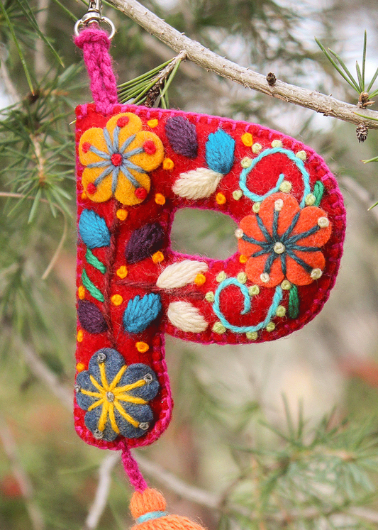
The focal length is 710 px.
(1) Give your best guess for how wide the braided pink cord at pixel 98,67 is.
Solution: 0.008 metres
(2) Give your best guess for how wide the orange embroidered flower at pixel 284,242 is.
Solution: 0.029 metres
